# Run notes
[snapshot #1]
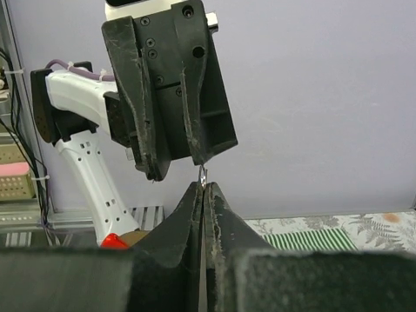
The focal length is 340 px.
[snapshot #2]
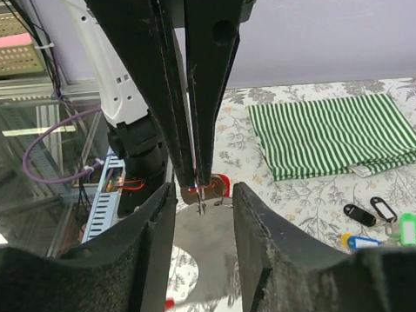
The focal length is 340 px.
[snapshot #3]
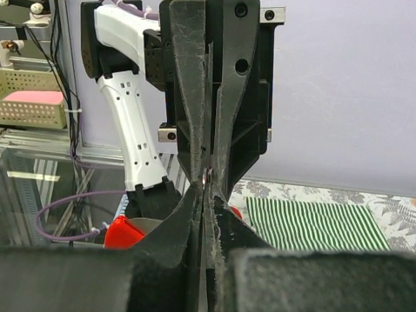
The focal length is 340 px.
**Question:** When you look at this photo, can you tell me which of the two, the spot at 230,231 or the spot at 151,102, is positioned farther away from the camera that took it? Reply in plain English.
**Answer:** The spot at 151,102, it's more distant.

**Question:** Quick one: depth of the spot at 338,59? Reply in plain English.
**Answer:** Its depth is about 74.3cm.

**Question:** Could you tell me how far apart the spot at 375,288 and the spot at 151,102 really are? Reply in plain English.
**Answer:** Close to 82.4cm.

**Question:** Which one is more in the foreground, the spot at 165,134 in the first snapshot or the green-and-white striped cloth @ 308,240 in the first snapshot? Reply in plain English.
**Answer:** That's the spot at 165,134 in the first snapshot.

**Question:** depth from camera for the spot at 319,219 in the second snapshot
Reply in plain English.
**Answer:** Roughly 51.3cm.

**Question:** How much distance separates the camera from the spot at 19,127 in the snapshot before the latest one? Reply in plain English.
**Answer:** Approximately 73.6cm.

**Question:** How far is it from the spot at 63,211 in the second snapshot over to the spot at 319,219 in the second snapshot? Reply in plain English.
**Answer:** approx 41.1cm

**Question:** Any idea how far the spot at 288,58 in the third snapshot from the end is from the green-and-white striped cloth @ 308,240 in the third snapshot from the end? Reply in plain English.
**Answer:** Approximately 41.6cm.

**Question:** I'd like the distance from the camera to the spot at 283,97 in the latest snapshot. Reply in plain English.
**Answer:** Estimated at 80.1cm.

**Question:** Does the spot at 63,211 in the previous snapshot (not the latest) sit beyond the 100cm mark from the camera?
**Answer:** no

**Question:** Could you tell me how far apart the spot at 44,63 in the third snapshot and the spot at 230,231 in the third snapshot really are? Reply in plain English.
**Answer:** Estimated: 137.1cm.

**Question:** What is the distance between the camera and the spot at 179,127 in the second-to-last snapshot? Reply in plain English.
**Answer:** 13.6cm from the camera.

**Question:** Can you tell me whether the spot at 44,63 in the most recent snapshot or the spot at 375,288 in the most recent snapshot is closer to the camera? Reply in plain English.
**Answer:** Pretty sure it's the spot at 375,288 in the most recent snapshot.

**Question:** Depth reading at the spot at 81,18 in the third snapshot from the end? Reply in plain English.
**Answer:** About 69.4cm from the camera.

